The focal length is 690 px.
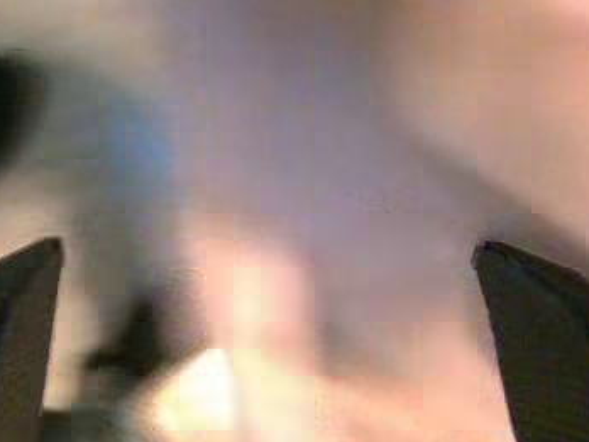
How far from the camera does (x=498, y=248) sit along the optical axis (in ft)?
0.340

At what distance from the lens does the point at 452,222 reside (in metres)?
0.114

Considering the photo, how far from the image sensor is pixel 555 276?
0.309 feet

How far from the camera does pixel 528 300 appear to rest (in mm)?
97

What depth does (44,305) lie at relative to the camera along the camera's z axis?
10.0 centimetres

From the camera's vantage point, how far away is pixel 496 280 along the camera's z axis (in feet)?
0.339

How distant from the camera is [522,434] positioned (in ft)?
0.336
